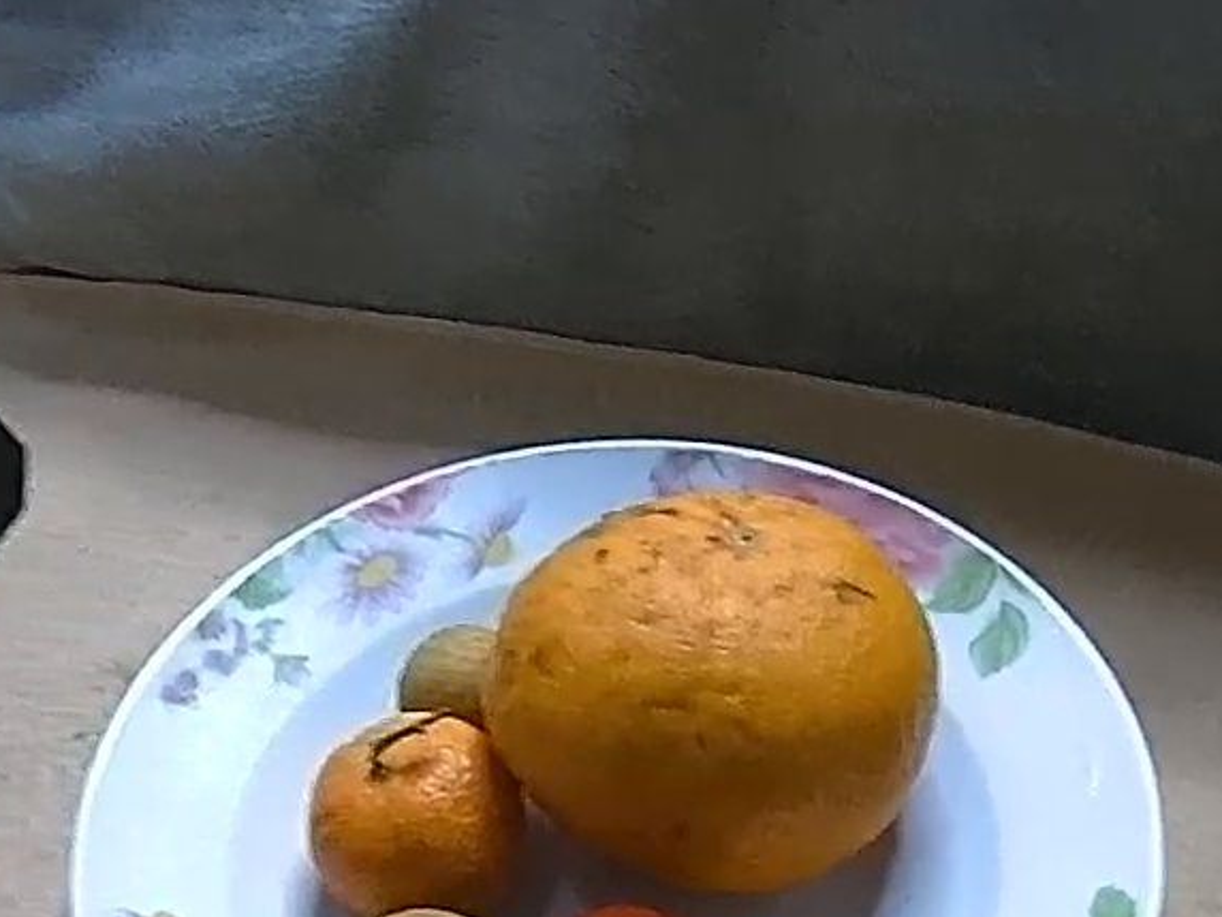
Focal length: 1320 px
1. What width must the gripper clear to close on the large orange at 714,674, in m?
0.069
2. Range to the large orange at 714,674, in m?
0.188
